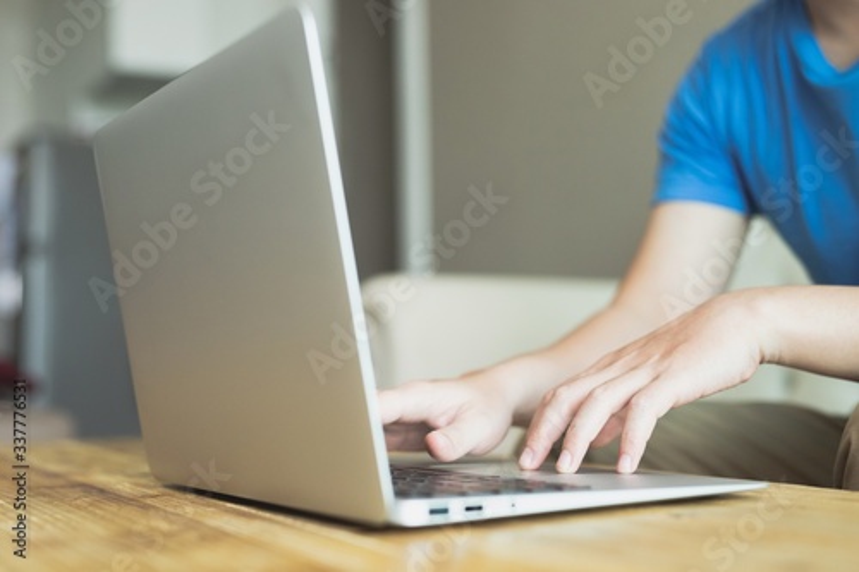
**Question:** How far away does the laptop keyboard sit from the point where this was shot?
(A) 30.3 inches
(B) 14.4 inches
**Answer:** A

